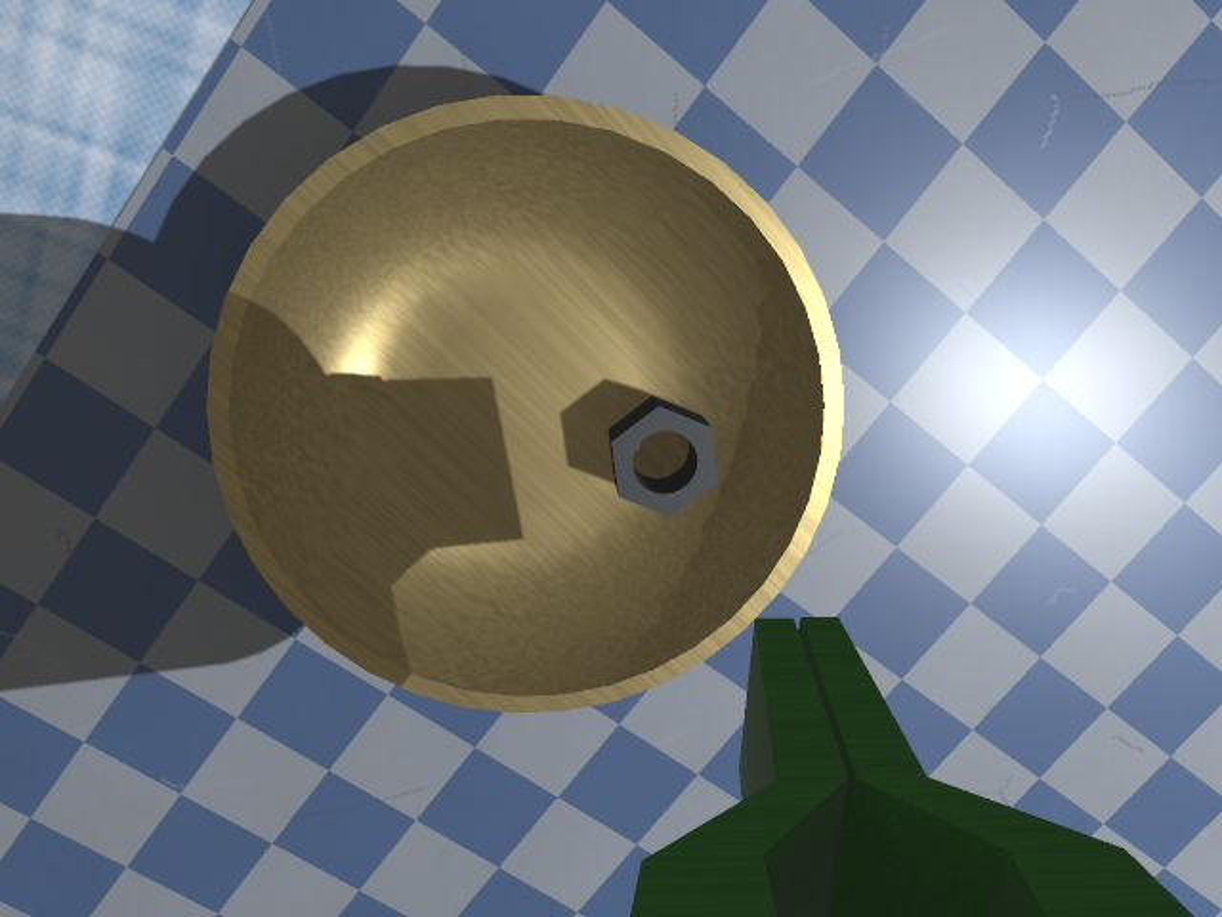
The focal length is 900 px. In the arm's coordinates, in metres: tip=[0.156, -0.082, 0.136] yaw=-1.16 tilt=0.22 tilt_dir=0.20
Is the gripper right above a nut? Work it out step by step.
Nut: at (674, 484)
Going straight down, the gripper lands at: (700, 527)
Offset right in the picture ≈ -0.005 m
Offset up in the picture ≈ 0.009 m
Picture right, in the arm's axes = (cos(yaw), sin(yaw)) = (cos(-1.16), sin(-1.16)) = (0.399, -0.917)
Picture up, in the arm's axes = (-sin(yaw), cos(yaw)) = (0.917, 0.399)
Move = offset right * picture right + offset up * picture up = -0.005 * (0.399, -0.917) + 0.009 * (0.917, 0.399) = (0.006, 0.008) m
Goal = tip + move = (0.156, -0.082) + (0.006, 0.008) = (0.162, -0.074) m
Distance to move = sqrt(0.006^2 + 0.008^2) = 0.010 m
Lined up (within 0.02 m)? 0.010 < 0.02, so yes
